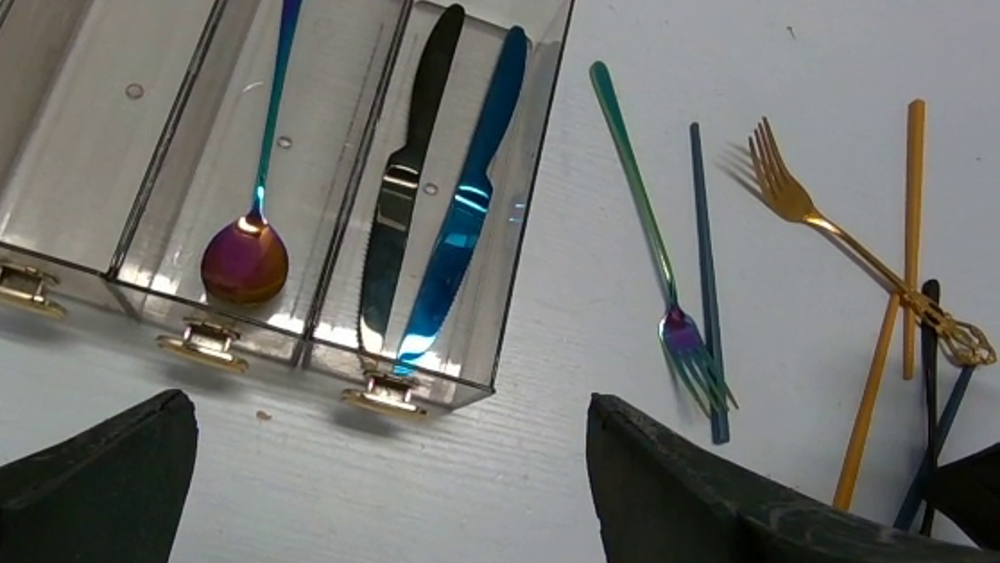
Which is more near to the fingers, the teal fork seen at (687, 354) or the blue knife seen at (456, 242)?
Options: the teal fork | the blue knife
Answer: the blue knife
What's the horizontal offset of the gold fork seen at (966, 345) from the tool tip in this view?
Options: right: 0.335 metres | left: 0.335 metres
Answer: right: 0.335 metres
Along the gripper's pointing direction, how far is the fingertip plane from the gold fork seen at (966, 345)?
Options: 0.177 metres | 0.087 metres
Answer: 0.177 metres
